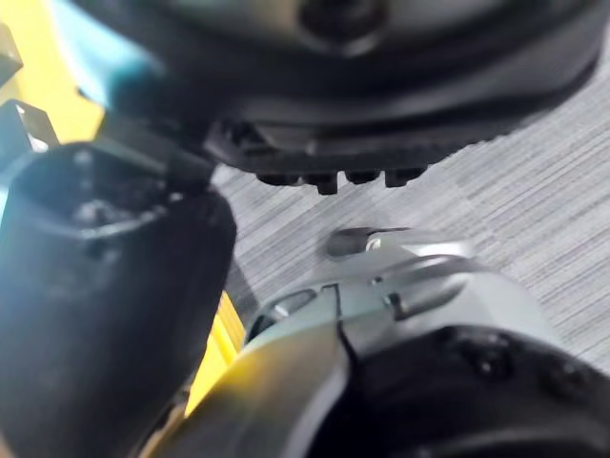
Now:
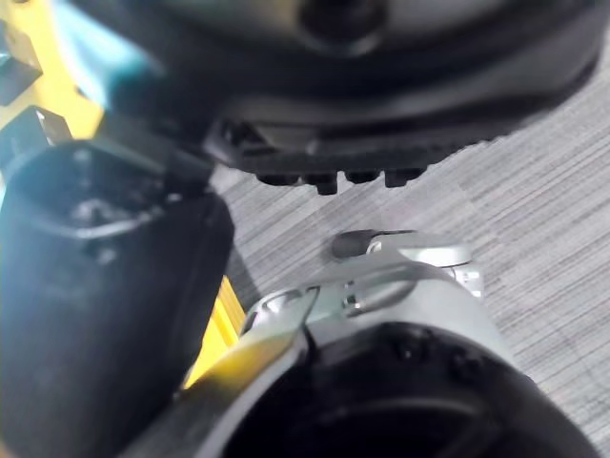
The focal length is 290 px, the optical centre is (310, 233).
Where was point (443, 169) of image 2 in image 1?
[440, 167]
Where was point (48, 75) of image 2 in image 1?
[27, 68]
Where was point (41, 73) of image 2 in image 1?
[21, 66]
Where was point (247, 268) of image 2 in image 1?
[240, 267]
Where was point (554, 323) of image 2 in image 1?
[550, 321]
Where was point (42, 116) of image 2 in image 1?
[22, 111]
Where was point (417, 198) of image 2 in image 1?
[414, 196]
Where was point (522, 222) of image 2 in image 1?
[519, 220]
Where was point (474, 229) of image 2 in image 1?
[470, 227]
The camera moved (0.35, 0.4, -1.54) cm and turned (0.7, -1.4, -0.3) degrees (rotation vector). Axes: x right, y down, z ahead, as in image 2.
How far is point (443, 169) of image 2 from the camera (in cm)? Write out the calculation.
Match in image 1: (440, 167)
Lens distortion: small
With the camera's turn undone = (440, 167) rotated by (-0.7, 1.4, 0.3) degrees = (449, 171)
Shift in x = 449 − 443 = 6 px, too small to triangulate
Depth ≈ 63.6 cm
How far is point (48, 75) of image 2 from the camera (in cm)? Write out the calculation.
Match in image 1: (27, 68)
Lens distortion: too large to triangulate
Depth ≈ 54.1 cm
